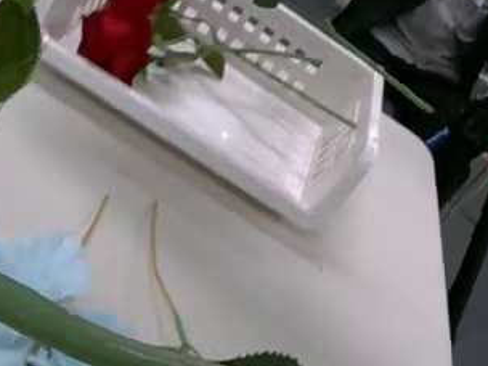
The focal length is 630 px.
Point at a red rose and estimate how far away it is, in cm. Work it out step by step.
Pixel: (105, 39)
Opposite edges: (82, 37), (148, 54)
Apparent size = √((148 - 82)² + (54 - 37)²) = 68 px
True size ≈ 7.3 cm
Distance from the camera = focal length × true size / apparent size = 630 × 7.3 / 68 = 67.6 cm
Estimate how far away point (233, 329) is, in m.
0.521
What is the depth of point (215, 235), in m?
0.596
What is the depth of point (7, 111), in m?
0.560
